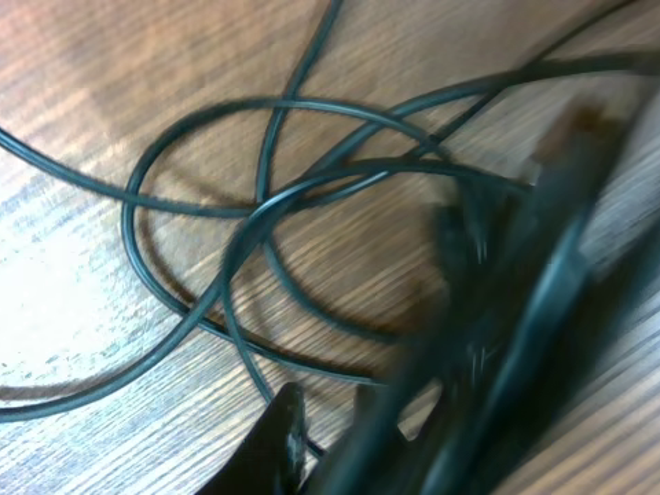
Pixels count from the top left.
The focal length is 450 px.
Q: How far is pixel (580, 211) from me, looking through this camera (centimeters)? Leave out the unit.
A: 15.1
Q: Roughly how far is pixel (411, 169) from pixel (359, 74) in the actual scene (centimeters)? Leave out the unit.
A: 3.4
Q: How far away does pixel (657, 189) sit from the point where this was shot (centimeters)? Leave out the unit.
A: 15.4
